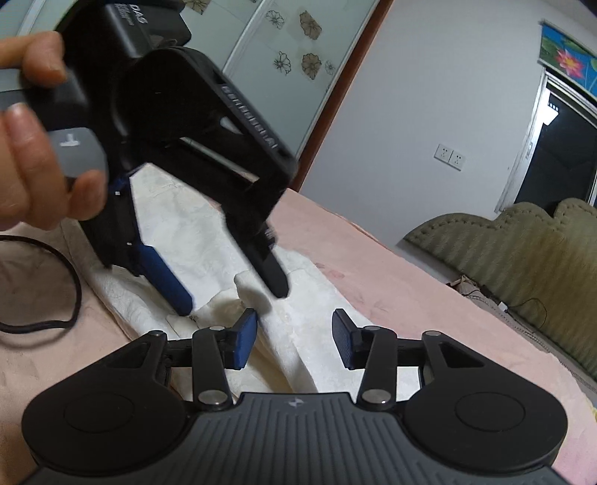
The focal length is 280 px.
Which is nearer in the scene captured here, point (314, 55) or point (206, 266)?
point (206, 266)

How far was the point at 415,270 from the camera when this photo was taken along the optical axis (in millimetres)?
662

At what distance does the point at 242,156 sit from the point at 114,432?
0.106 metres

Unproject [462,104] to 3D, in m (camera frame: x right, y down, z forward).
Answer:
(0.941, -0.850, 1.233)

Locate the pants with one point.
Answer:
(284, 347)

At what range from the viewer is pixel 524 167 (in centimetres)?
111.1

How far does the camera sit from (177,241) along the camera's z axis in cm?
26.9

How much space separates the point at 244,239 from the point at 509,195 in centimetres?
158.7

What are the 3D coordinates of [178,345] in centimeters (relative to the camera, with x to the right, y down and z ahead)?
(-4.2, 3.2, 8.8)

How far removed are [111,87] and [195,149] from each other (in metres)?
0.054

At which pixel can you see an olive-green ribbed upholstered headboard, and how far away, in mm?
(522, 257), 1102 mm

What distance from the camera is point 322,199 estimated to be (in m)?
1.714

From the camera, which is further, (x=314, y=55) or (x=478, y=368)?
(x=314, y=55)

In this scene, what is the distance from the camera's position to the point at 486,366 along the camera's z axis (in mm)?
61

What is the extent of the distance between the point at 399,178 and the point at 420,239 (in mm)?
362

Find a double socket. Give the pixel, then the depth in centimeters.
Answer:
(452, 157), 130.6 centimeters

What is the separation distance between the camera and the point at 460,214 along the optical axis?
1275mm

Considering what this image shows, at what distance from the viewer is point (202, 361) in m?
0.073

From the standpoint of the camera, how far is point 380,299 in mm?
404

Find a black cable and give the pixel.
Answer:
[78, 292]

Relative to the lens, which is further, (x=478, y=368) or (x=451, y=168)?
(x=451, y=168)
